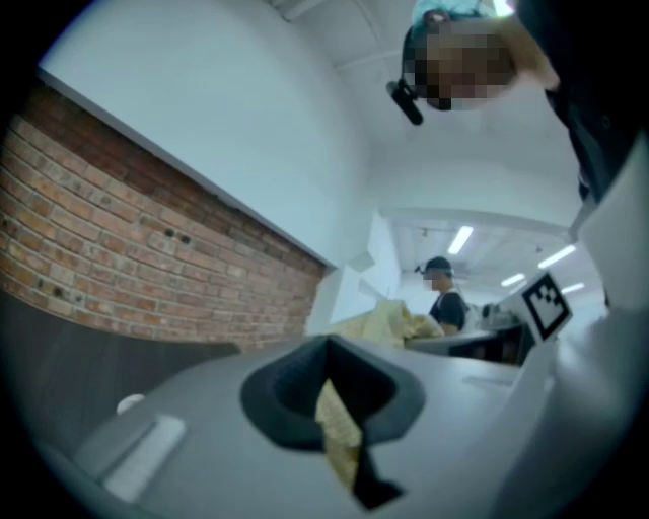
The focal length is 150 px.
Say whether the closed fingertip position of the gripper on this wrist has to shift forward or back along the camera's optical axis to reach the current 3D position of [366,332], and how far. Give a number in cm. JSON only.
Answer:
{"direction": "forward", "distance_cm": 1.9}

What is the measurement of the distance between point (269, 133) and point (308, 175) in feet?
1.09

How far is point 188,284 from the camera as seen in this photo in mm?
496

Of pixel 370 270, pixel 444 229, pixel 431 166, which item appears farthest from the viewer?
pixel 444 229

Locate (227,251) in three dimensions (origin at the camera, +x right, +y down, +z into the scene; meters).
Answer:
(-0.465, -0.032, 0.639)

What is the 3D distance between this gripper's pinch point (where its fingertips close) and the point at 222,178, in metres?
0.63

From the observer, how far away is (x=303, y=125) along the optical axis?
73.2 cm

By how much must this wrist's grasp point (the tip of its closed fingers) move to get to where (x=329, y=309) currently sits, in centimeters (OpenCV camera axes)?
(0.7, 36.7, 110.9)

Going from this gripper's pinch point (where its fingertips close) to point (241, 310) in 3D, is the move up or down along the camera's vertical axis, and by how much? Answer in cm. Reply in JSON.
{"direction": "down", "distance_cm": 22.4}

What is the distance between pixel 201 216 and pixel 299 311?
911mm

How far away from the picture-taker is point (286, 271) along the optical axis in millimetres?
979

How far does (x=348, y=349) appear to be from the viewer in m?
0.09

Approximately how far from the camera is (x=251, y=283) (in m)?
0.77

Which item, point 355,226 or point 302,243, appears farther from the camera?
point 355,226

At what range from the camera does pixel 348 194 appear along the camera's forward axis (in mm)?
1304

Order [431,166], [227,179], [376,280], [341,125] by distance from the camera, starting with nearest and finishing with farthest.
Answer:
[227,179], [341,125], [431,166], [376,280]

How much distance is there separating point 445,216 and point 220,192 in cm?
171.2

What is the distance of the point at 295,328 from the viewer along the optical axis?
1.11 m

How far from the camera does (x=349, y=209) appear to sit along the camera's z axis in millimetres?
1352

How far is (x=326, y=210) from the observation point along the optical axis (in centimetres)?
104.6

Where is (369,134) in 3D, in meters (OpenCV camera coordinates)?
(0.542, -1.599, 1.597)

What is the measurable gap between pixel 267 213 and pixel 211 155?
0.33 metres

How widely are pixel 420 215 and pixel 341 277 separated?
1002mm

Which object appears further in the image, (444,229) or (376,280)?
(444,229)

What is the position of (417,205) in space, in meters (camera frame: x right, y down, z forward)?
(0.837, -0.499, 1.257)

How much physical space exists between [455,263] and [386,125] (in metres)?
4.70

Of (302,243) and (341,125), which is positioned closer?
(302,243)
